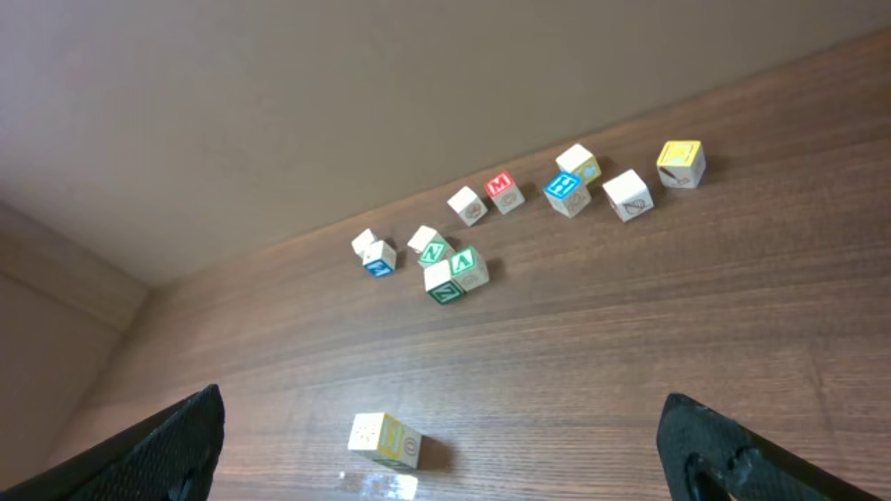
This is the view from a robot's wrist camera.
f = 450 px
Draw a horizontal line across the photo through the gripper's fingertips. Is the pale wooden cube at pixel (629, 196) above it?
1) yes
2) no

1)

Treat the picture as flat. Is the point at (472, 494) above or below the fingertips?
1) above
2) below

2)

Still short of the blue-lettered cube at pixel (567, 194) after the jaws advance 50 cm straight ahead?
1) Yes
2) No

2)

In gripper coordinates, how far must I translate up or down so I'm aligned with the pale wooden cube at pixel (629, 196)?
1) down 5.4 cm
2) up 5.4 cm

1)

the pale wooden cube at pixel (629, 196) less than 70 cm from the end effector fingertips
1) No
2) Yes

2)

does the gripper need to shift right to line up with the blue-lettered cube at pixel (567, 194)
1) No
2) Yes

2)

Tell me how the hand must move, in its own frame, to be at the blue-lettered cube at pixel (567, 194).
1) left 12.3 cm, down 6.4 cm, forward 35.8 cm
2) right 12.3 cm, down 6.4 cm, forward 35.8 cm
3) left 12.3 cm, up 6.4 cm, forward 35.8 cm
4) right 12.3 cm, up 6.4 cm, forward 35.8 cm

2)

